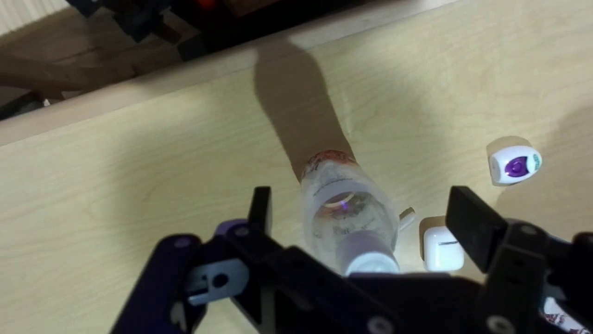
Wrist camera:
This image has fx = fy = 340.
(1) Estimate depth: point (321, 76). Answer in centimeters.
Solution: 34.4
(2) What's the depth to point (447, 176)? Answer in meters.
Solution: 0.372
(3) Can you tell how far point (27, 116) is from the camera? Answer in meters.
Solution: 0.340
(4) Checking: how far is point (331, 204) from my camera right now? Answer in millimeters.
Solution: 221
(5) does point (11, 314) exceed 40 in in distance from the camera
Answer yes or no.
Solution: No
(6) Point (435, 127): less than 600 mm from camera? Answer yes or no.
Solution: Yes
